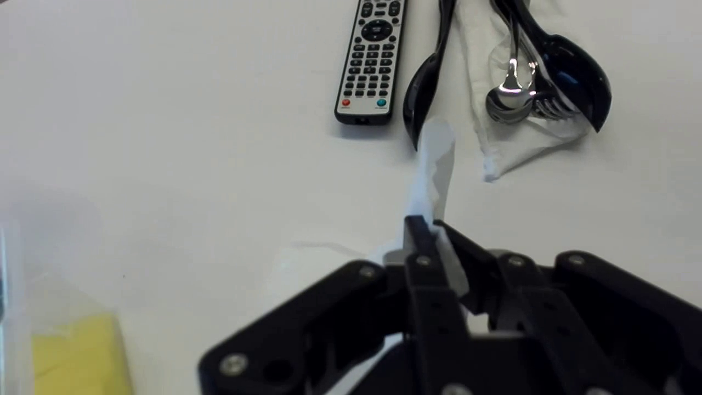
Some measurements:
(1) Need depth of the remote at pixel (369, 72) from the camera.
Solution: 36.6 cm.
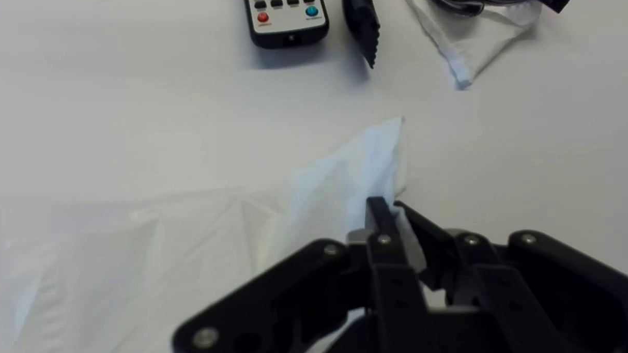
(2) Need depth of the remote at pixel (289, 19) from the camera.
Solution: 25.1 cm.
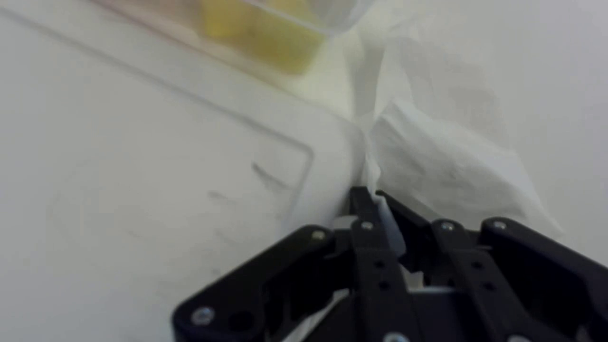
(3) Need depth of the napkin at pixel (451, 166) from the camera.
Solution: 16.4 cm.
